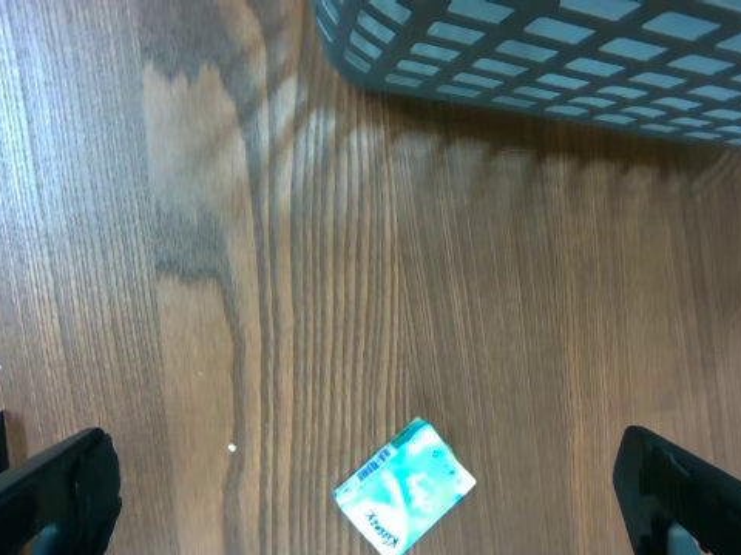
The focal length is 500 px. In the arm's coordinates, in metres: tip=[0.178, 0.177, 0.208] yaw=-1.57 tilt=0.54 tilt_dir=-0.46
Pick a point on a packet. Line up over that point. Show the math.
Packet: at (405, 487)
Going straight down, the gripper lands at: (271, 340)
Gap right in the picture ~ 0.080 m
Gap up in the picture ~ -0.089 m
Picture right, in the arm's axes = (cos(yaw), sin(yaw)) = (cos(-1.57), sin(-1.57)) = (0.001, -1.000)
Picture up, in the arm's axes = (-sin(yaw), cos(yaw)) = (1.000, 0.001)
Move = gap right * picture right + gap up * picture up = 0.080 * (0.001, -1.000) + (-0.089) * (1.000, 0.001) = (-0.089, -0.080) m
Goal = tip + move = (0.178, 0.177) + (-0.089, -0.080) = (0.089, 0.097) m
Distance to move = sqrt((-0.089)**2 + (-0.080)**2) = 0.120 m
Lined up to begin with (within 0.02 m)? 0.120 >= 0.02, so no
